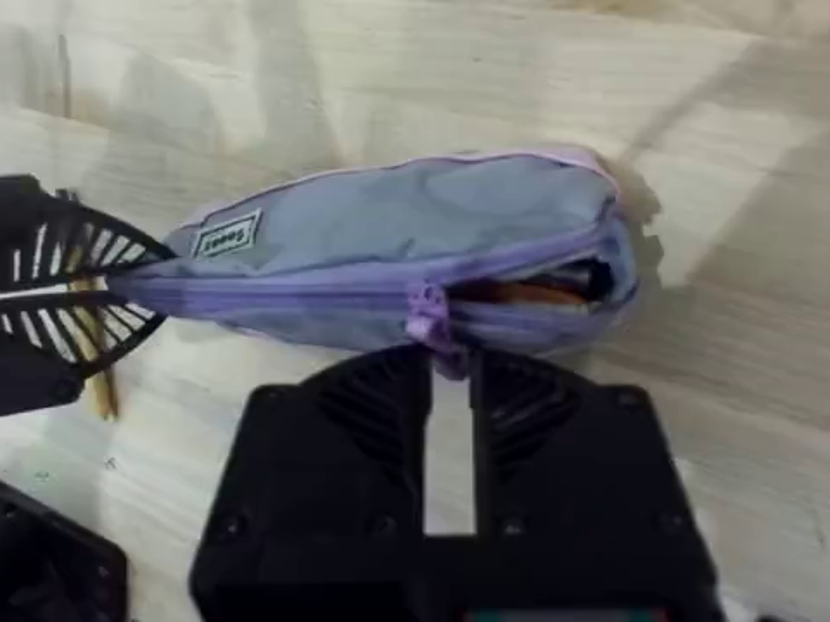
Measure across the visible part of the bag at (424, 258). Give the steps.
Real size ≈ 20.2 cm
Opposite edges: (109, 282), (628, 244)
Size in pixels = √((628 − 109)² + (282 − 244)²) = 520 px
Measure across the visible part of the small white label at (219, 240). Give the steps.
Real size ≈ 2.9 cm
Opposite edges: (193, 250), (256, 227)
Size in pixels = √((256 − 193)² + (250 − 227)²) = 67 px
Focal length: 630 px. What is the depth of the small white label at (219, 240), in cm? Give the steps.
Distance from the camera = focal length × real size / size in pixels = 630 × 2.9 / 67 = 27.3 cm
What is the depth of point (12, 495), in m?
0.48
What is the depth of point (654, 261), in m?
0.26
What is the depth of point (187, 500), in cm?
40.6
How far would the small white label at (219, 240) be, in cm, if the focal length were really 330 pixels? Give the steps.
Distance from the camera = focal length × real size / size in pixels = 330 × 2.9 / 67 = 14.3 cm
